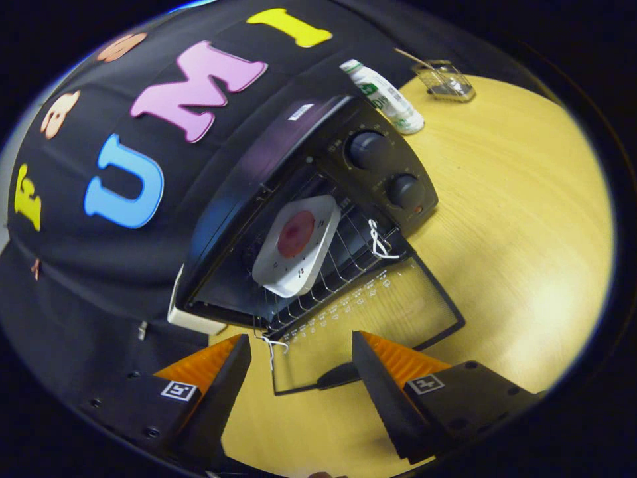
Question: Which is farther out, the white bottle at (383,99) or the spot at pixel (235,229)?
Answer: white bottle at (383,99)

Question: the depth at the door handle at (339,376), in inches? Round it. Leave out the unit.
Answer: 9

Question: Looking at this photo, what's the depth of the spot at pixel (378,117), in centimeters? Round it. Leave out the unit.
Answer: 15

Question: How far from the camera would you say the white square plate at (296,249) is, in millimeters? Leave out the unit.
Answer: 284

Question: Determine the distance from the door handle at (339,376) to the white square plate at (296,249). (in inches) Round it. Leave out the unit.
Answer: 8

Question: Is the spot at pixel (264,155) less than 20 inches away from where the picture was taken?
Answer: yes

